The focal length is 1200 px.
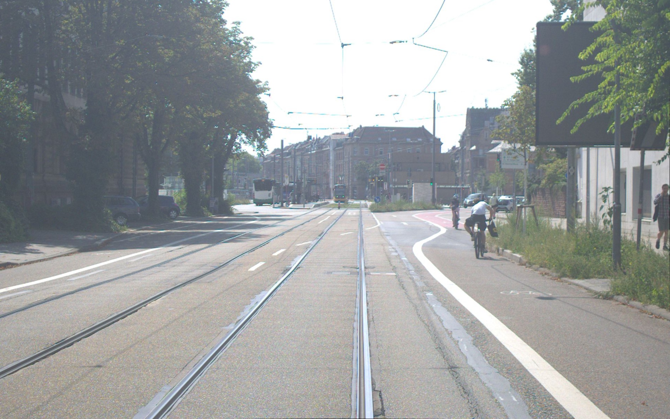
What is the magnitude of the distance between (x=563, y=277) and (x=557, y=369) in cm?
1358

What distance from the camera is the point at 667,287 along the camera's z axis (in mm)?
16643

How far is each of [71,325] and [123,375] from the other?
3865 mm

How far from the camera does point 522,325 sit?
47.0 ft

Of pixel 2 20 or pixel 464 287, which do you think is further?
pixel 2 20

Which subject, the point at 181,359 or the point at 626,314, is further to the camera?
the point at 626,314

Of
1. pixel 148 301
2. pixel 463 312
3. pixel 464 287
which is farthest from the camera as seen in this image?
pixel 464 287

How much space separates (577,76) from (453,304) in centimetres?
1425

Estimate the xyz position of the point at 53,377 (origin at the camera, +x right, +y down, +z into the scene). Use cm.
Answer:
(-236, 145, 1010)

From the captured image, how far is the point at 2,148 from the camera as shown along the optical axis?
37.8 meters

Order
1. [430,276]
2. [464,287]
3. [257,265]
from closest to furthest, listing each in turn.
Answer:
[464,287]
[430,276]
[257,265]

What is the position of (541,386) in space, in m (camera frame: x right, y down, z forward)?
(1.70, 1.47, 9.75)

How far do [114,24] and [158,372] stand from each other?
42600 mm

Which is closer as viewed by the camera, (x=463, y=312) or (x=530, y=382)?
(x=530, y=382)

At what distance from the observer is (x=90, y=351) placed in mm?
11659

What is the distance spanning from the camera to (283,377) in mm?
10060

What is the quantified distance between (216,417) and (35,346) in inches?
175

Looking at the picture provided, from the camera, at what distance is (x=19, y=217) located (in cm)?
3743

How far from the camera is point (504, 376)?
33.6ft

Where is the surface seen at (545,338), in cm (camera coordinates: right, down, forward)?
(230, 143, 1293)

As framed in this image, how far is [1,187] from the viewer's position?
3808 centimetres

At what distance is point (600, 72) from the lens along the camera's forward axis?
2975cm

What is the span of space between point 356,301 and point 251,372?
273 inches
